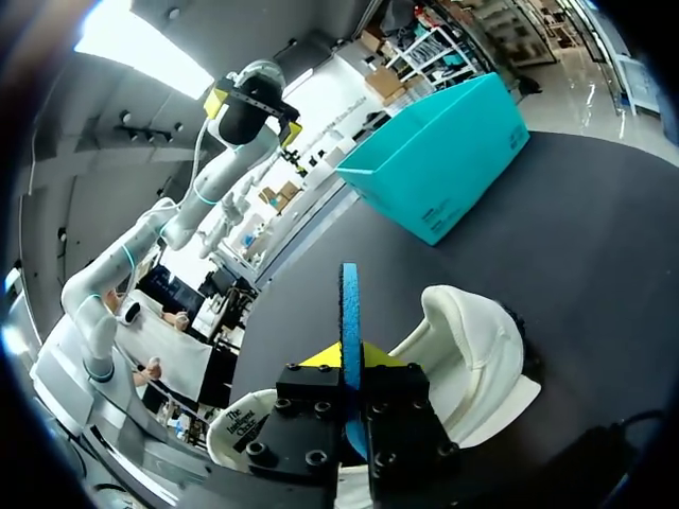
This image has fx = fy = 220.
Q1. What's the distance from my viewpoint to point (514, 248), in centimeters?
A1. About 20.4 cm

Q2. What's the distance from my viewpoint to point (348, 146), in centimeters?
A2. About 212.0 cm

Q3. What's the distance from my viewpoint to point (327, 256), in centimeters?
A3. About 60.6 cm

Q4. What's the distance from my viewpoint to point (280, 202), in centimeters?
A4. About 425.2 cm

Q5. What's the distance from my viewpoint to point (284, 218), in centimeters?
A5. About 214.0 cm

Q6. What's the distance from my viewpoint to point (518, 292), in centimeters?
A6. About 17.3 cm

